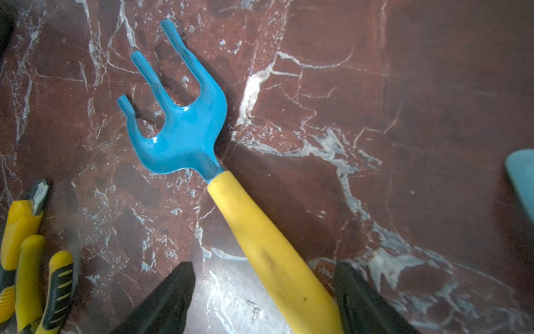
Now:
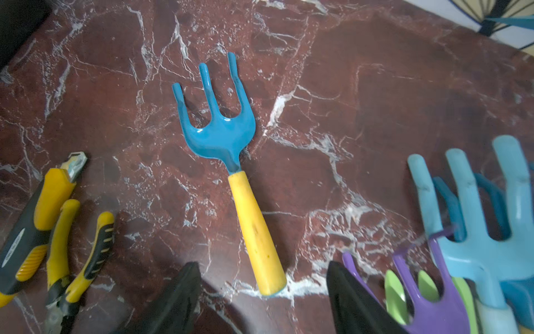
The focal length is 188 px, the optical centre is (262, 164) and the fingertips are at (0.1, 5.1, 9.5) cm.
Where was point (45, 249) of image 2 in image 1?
[14, 291]
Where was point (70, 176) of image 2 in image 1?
[33, 208]
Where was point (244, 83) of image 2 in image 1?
[202, 62]
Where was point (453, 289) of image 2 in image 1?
out of view
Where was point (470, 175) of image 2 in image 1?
out of view
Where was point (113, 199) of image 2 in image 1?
[74, 233]
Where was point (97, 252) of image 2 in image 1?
[52, 300]
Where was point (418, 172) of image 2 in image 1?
[532, 189]
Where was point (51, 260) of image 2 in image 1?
[17, 303]
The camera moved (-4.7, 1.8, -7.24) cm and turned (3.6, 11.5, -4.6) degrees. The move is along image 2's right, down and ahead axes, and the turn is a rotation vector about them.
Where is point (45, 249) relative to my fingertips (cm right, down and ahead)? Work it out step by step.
In image 1: (14, 291)
Lens distortion: small
With the camera's turn undone = (14, 291) rotated by (-3.6, -11.5, 4.6) degrees = (-169, 336)
Shift in x = -169 - 45 = -214 px
Pixels from centre = -169 - 262 = -431 px
Depth = (focal length * move right - pixels from centre * move ahead) / shift = (188 * (-4.7) - (-431) * (-7.24)) / (-214) = (-883.6 - 3120.44) / (-214) = -4004.04 / (-214) = 18.7 cm
Right of the camera ≈ -21.6 cm
Down from the camera ≈ 8.0 cm
Offset = (right, down, depth) - fingertips = (-21.6, 8.0, 18.7) - (0.1, 5.1, 9.5) = (-21.7, 2.9, 9.2) cm
Is that point where the fingertips would close? no
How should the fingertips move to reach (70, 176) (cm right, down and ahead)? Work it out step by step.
In image 1: (33, 208)
Lens distortion: small
With the camera's turn undone = (33, 208) rotated by (-3.6, -11.5, 4.6) degrees = (-105, 212)
Shift in x = -105 - 70 = -175 px
Pixels from centre = -105 - 262 = -367 px
Depth = (focal length * move right - pixels from centre * move ahead) / shift = (188 * (-4.7) - (-367) * (-7.24)) / (-175) = (-883.6 - 2657.08) / (-175) = -3540.68 / (-175) = 20.2 cm
Right of the camera = (x - centre x) * depth / focal length = (70 - 262) * 20.2 / 188 = -20.6 cm
Down from the camera = (y - centre y) * depth / focal length = (176 - 164) * 20.2 / 188 = 1.3 cm
Offset = (right, down, depth) - fingertips = (-20.6, 1.3, 20.2) - (0.1, 5.1, 9.5) = (-20.7, -3.8, 10.7) cm
Is that point where the fingertips would close? no
